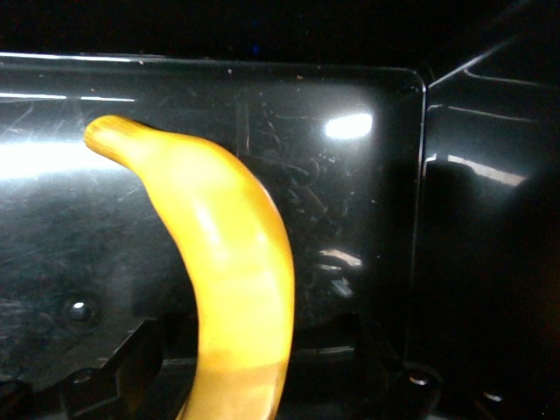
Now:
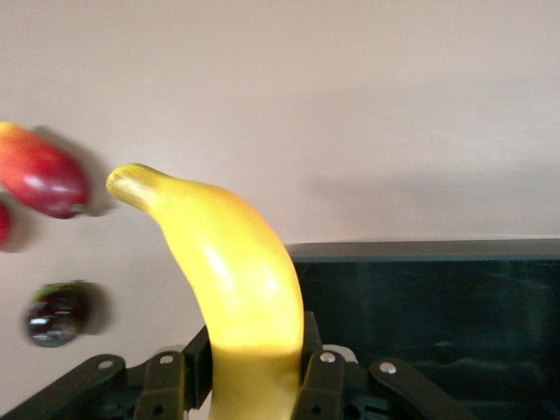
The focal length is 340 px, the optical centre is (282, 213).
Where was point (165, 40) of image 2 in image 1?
out of view
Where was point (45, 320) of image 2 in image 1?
out of view
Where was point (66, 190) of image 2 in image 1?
out of view
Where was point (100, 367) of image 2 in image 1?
on the gripper
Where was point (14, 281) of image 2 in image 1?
out of view
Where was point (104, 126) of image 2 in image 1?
out of view
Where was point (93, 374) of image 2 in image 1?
on the gripper
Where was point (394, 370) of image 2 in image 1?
on the gripper
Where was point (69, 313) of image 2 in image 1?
out of view
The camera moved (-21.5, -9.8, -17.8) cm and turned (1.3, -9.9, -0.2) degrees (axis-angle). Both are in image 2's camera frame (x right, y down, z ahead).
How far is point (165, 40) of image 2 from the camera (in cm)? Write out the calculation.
Same point in image 1: out of view, so can't triangulate
Depth by eye ≈ 34.2 cm
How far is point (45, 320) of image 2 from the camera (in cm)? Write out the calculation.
Same point in image 1: out of view, so can't triangulate
Depth by eye ≈ 33.6 cm
